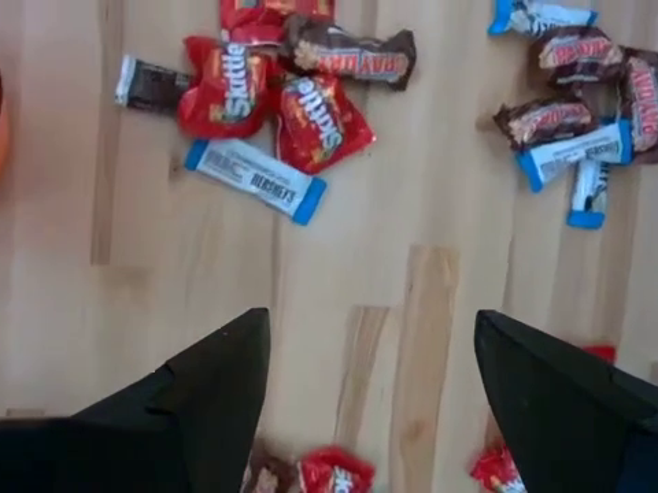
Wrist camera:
[INFO] the spot at (632, 189) depth estimate: 380 mm
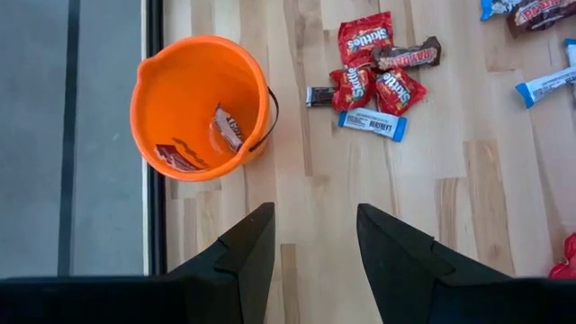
[INFO] the spot at (323, 303) depth estimate: 411 mm
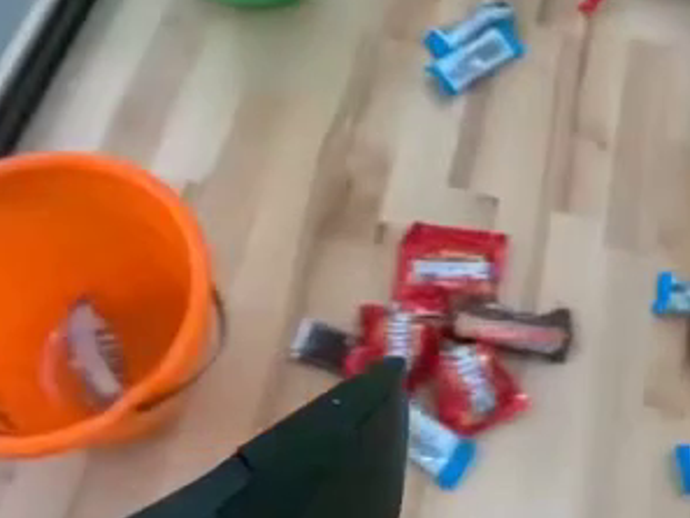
[INFO] the spot at (477, 481) depth estimate: 505 mm
